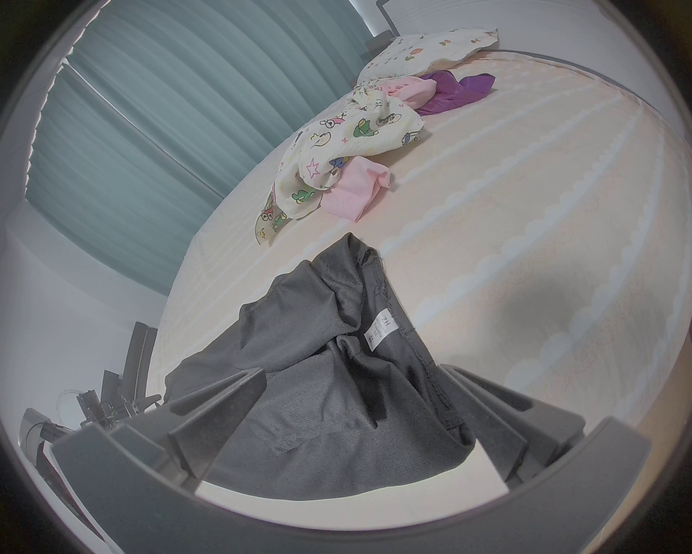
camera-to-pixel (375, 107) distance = 23.2 cm
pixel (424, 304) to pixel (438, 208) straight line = 10.2 cm
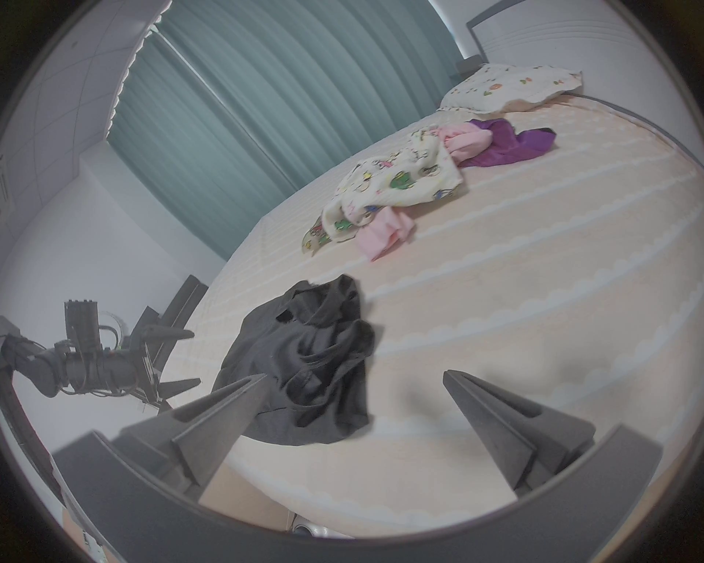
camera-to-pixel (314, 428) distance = 15.2 cm
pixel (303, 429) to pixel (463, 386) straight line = 16.4 cm
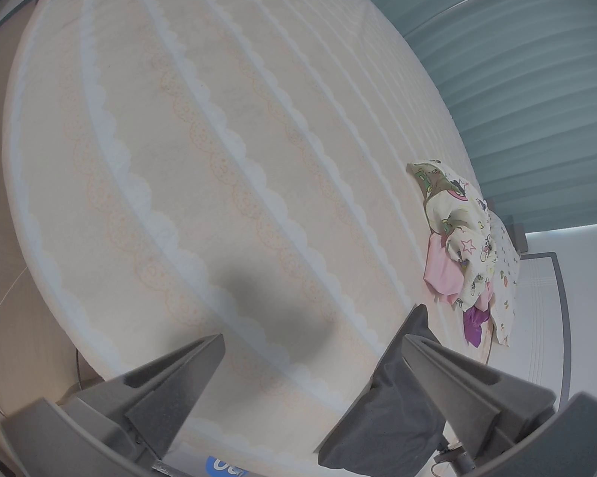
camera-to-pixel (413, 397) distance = 18.4 cm
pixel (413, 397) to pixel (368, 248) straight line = 21.6 cm
